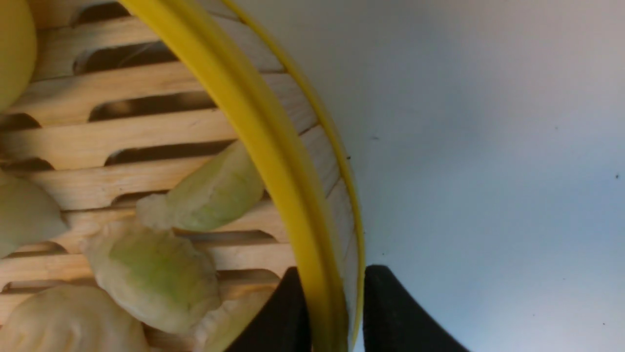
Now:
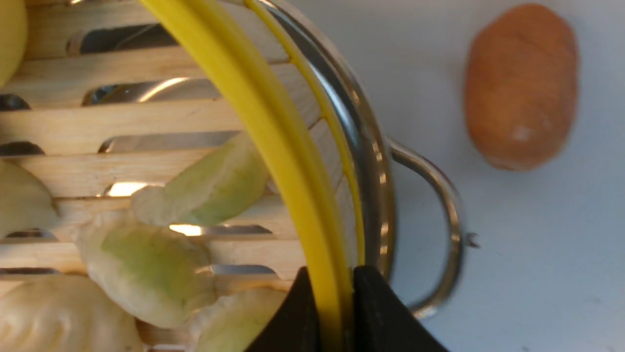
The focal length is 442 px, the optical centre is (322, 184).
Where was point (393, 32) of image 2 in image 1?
out of view
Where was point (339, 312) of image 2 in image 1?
moved
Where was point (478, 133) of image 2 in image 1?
out of view
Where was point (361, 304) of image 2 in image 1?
on the gripper
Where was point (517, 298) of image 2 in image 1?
out of view
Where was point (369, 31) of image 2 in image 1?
out of view
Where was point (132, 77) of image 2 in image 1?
moved
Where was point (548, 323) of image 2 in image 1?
out of view
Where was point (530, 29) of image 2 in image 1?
out of view
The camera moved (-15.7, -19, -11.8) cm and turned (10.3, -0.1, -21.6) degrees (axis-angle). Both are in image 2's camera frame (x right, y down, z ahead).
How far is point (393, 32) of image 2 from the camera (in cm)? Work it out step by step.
In image 1: out of view, so can't triangulate
Depth by eye: about 29.3 cm
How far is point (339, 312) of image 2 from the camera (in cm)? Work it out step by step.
In image 1: it moved, so can't triangulate
Depth by eye: about 8.8 cm
